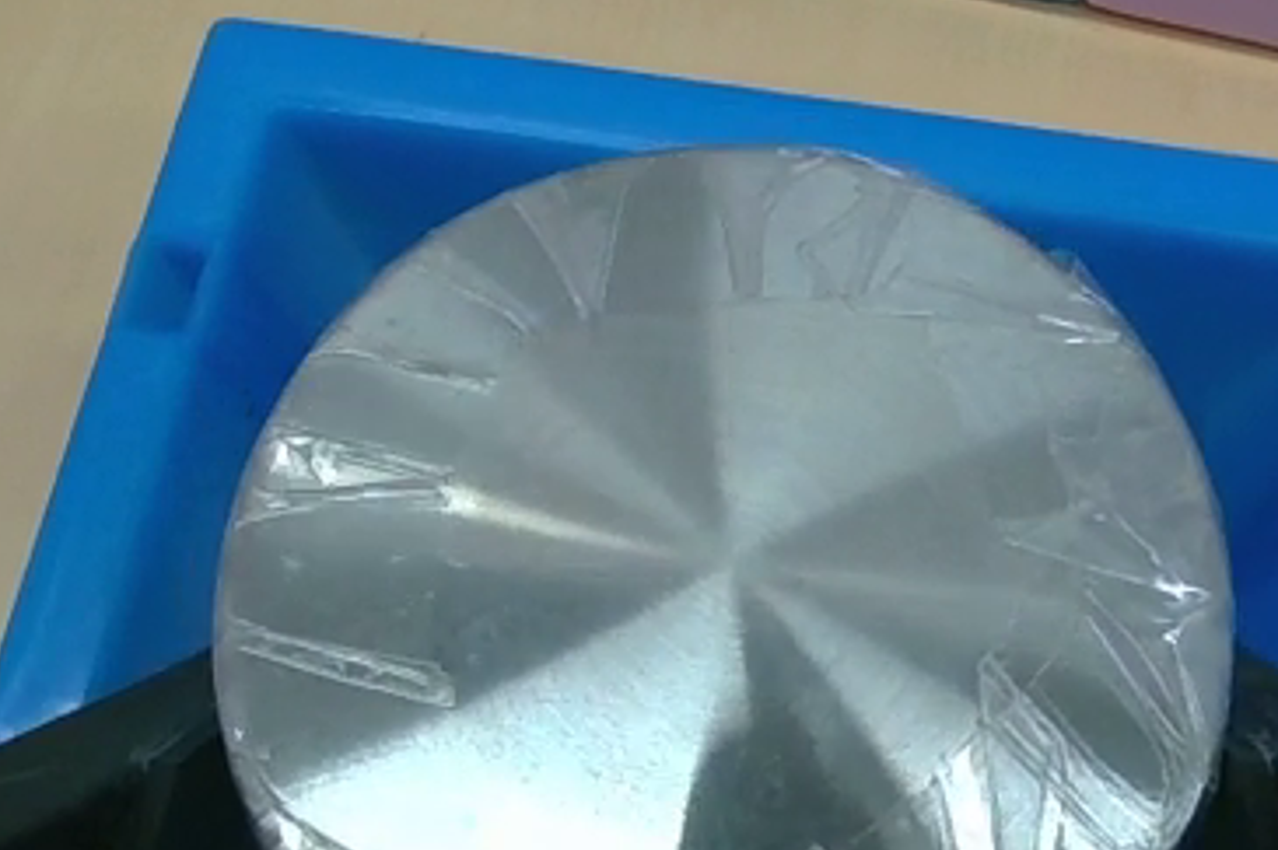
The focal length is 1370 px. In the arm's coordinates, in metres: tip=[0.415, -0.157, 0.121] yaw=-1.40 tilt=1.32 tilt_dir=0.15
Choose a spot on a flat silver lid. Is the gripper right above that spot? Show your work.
Flat silver lid: pixel (733, 655)
Where the gripper would land: (740, 577)
Error right in the image ≈ -0.002 m
Error up in the image ≈ -0.025 m
Image right, in the arm's axes = (cos(yaw), sin(yaw)) = (cos(-1.40), sin(-1.40)) = (0.170, -0.985)
Image up, in the arm's axes = (-sin(yaw), cos(yaw)) = (0.985, 0.170)
Move = error right × image right + error up × image up = -0.002 × (0.170, -0.985) + (-0.025) × (0.985, 0.170) = (-0.025, -0.002) m
Target = tip + move = (0.415, -0.157) + (-0.025, -0.002) = (0.390, -0.159) m
Length of the move = √((-0.025)² + (-0.002)²) = 0.025 m
Lined up (within 0.02 m)? 0.025 ≥ 0.02, so no
